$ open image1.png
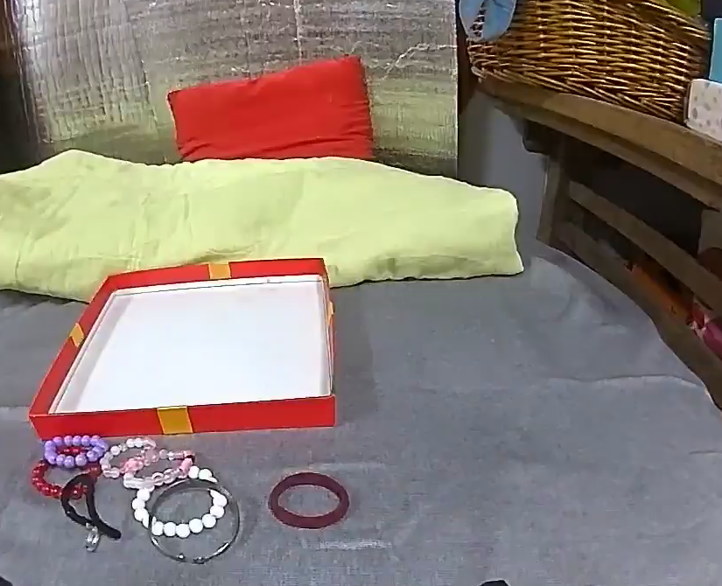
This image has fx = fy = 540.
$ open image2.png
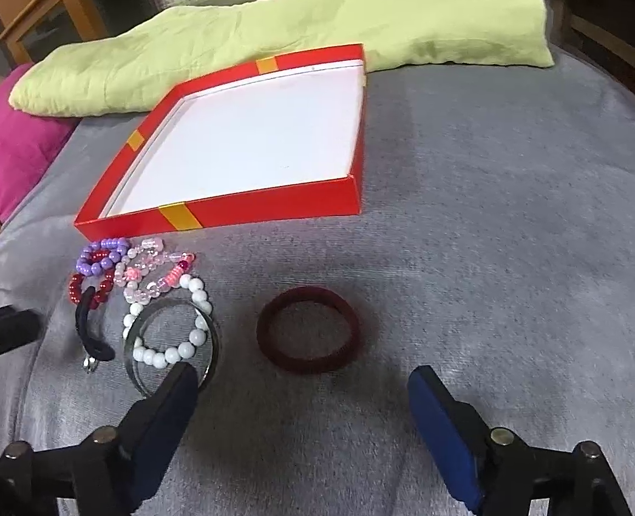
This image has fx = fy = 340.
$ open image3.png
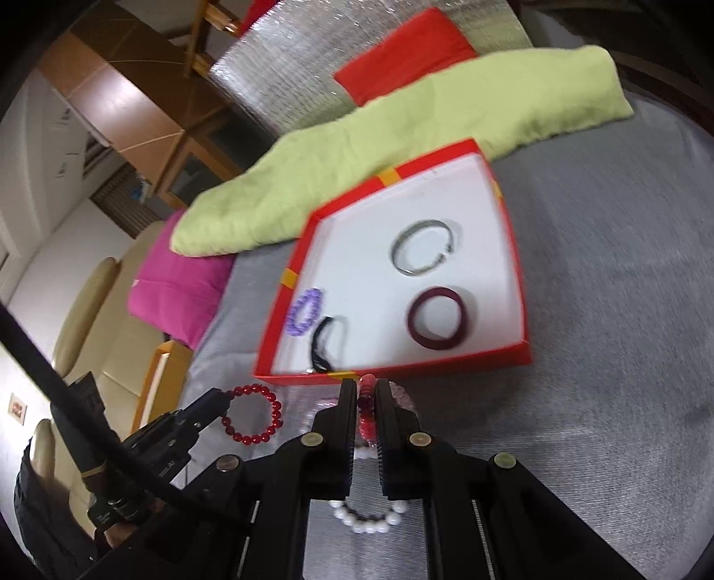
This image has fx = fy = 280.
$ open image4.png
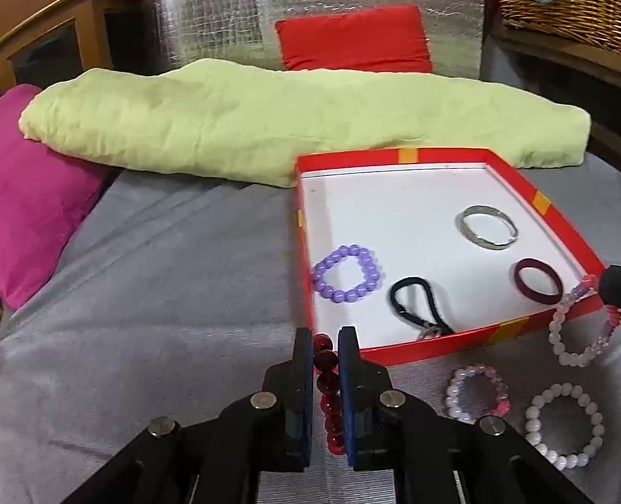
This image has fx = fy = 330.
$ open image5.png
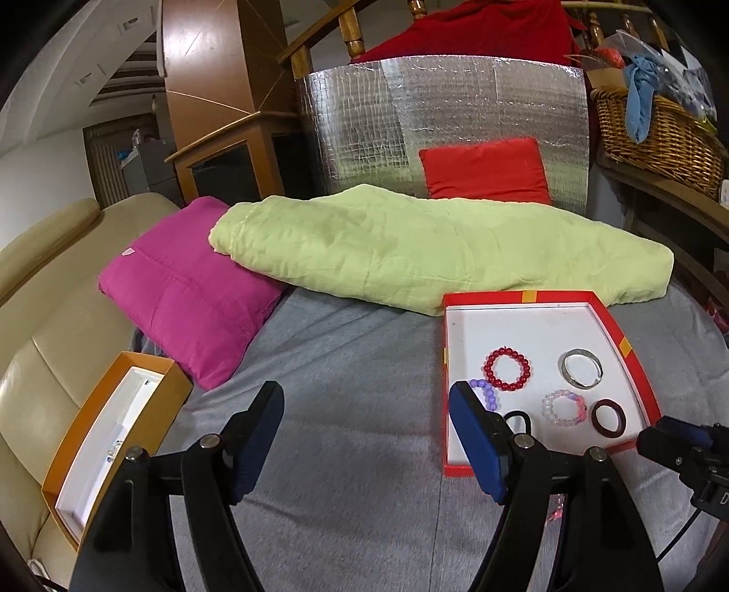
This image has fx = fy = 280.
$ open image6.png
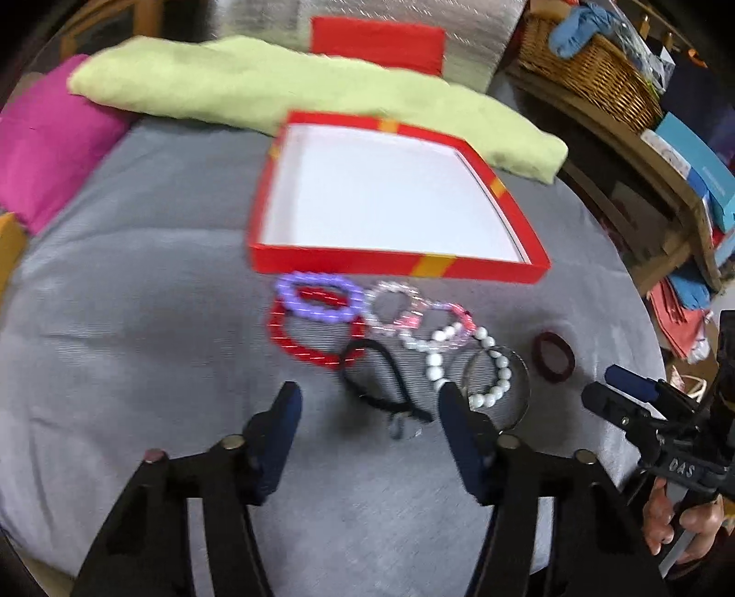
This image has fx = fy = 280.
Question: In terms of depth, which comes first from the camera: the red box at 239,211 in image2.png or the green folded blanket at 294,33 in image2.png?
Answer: The red box is in front.

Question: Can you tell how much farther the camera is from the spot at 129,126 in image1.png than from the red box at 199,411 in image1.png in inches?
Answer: Looks like 28.5 inches.

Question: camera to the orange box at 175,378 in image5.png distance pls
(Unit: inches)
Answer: About 13.8 inches from the camera.

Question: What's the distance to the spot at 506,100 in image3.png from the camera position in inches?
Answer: Estimated at 8.5 inches.

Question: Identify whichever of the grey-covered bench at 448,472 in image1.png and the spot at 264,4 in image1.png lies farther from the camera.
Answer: Looks like the spot at 264,4 in image1.png.

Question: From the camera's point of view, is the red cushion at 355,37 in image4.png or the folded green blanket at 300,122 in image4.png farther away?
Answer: The red cushion is farther.

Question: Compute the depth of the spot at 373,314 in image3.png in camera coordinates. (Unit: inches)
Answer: The camera is 9.6 inches from the spot at 373,314 in image3.png.

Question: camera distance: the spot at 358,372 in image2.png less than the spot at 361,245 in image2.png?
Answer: Yes.

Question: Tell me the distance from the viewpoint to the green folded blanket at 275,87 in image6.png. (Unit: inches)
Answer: Approximately 10.4 inches.

